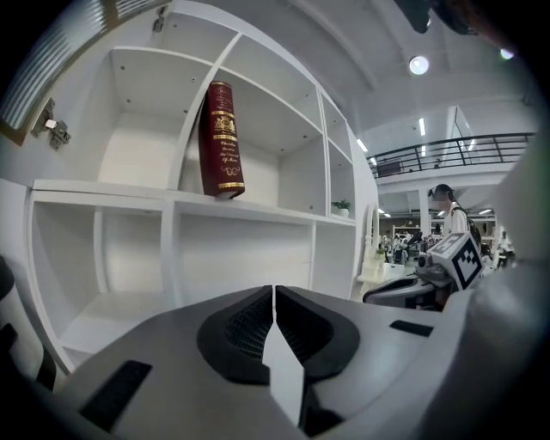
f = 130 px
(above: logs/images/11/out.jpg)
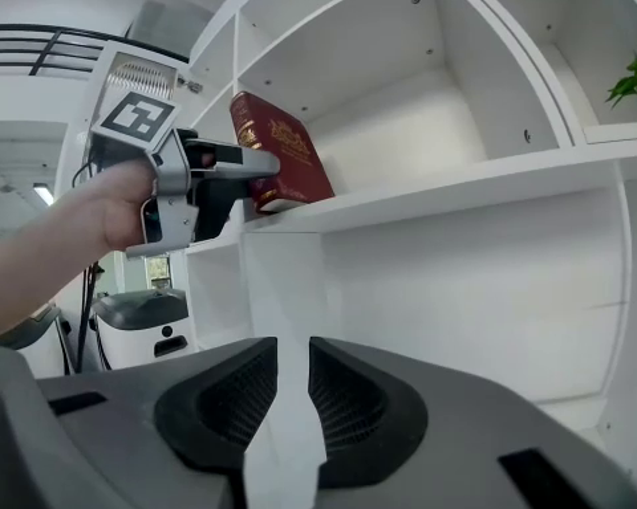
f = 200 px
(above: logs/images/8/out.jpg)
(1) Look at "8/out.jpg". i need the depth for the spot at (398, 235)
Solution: About 44 cm
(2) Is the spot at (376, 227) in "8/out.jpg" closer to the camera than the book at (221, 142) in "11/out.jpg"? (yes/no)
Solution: No
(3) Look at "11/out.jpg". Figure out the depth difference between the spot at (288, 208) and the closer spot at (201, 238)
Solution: About 12 cm
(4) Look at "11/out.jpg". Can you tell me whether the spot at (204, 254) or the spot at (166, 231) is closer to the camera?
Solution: The spot at (166, 231)
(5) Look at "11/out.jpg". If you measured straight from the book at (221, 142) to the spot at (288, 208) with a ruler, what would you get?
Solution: About 39 cm
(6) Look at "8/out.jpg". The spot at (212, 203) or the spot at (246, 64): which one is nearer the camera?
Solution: The spot at (212, 203)
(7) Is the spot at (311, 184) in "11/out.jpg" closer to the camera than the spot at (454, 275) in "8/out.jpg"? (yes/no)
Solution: No
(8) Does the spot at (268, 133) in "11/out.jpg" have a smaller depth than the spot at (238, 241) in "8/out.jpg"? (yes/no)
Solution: No
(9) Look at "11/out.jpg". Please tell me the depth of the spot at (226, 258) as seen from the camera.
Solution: About 47 cm
